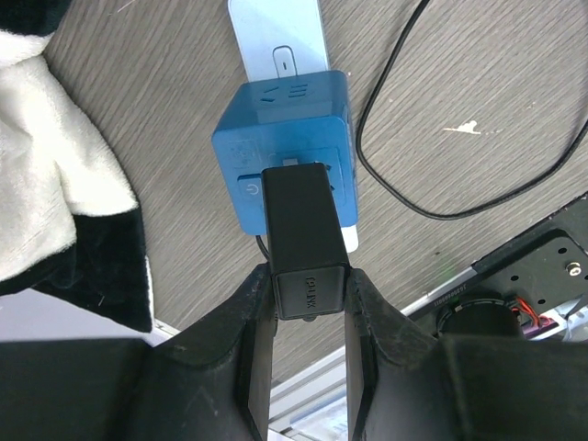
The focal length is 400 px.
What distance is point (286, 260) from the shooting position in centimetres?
12.7

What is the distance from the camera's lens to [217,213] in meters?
0.31

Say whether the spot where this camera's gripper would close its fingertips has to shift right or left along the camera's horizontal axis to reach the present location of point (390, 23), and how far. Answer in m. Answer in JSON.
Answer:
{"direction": "right", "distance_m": 0.048}

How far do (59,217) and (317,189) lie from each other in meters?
0.20

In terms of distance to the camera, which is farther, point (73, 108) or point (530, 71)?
point (73, 108)

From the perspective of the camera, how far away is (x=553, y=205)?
0.27 m

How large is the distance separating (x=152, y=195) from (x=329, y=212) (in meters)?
0.20

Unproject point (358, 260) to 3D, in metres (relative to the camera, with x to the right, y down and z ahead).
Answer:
(0.053, 0.033, 0.323)

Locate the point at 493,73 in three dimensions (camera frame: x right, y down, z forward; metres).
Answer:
(0.116, -0.086, 0.224)

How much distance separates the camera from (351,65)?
0.23m

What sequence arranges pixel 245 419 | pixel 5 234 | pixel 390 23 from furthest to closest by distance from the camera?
pixel 5 234
pixel 390 23
pixel 245 419

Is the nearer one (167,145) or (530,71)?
(530,71)

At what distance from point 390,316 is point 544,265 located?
275 millimetres

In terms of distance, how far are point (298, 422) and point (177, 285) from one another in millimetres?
259

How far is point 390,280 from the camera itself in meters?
0.33

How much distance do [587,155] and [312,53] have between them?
0.19 meters

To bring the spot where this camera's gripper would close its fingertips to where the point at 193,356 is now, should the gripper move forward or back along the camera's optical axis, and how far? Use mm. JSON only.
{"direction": "back", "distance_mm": 86}

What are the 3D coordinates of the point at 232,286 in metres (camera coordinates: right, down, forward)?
(-0.054, 0.058, 0.355)

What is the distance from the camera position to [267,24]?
19.6cm

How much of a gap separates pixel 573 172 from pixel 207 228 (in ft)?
0.87

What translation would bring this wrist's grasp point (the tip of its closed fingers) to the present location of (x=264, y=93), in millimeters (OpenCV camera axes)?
(-20, -81, 46)

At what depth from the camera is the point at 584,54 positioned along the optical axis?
213mm

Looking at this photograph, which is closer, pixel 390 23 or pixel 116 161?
pixel 390 23

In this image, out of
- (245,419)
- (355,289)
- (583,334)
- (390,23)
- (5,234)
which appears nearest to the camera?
(245,419)

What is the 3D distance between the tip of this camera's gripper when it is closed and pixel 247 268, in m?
0.20

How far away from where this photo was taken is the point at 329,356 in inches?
16.00

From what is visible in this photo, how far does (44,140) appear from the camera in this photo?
9.66 inches
